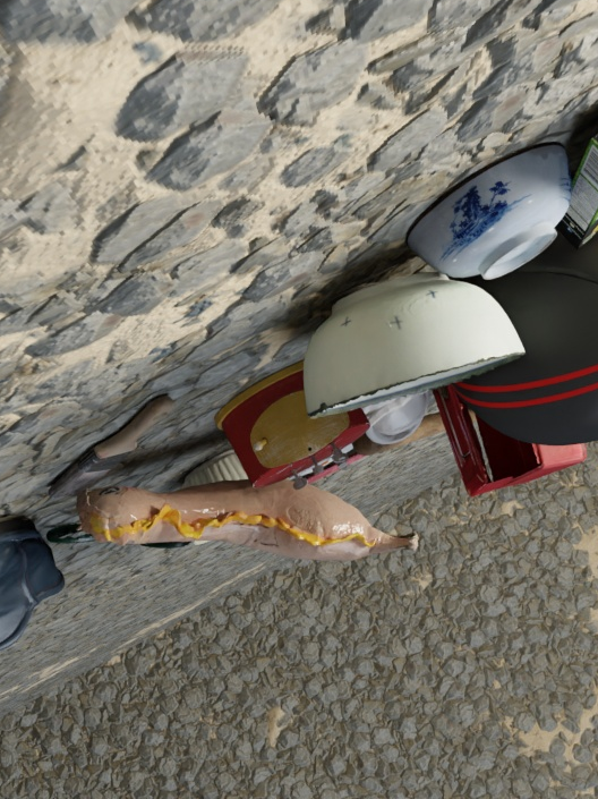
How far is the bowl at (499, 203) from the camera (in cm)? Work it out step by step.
Opposite edges: (410, 248), (567, 154)
Physical size across the line of sight ≈ 11.6 cm
Size in pixels = √((567 - 410)² + (248 - 154)²) = 183 px
Focal length ≈ 1040 px
Depth = focal length × physical size / size in pixels = 1040 × 11.6 / 183 = 65.9 cm
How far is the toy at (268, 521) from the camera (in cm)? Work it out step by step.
Opposite edges: (77, 506), (415, 534)
Physical size across the line of sight ≈ 28.3 cm
Size in pixels = √((415 - 77)² + (534 - 506)²) = 339 px
Depth = focal length × physical size / size in pixels = 1040 × 28.3 / 339 = 86.8 cm
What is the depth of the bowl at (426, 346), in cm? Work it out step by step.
Opposite edges: (302, 370), (508, 315)
Physical size across the line of sight ≈ 14.6 cm
Size in pixels = √((508 - 302)² + (370 - 315)²) = 213 px
Depth = focal length × physical size / size in pixels = 1040 × 14.6 / 213 = 71.3 cm
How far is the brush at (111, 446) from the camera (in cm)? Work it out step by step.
Opposite edges: (50, 498), (173, 400)
Physical size across the line of sight ≈ 11.5 cm
Size in pixels = √((173 - 50)² + (498 - 400)²) = 157 px
Depth = focal length × physical size / size in pixels = 1040 × 11.5 / 157 = 76.2 cm
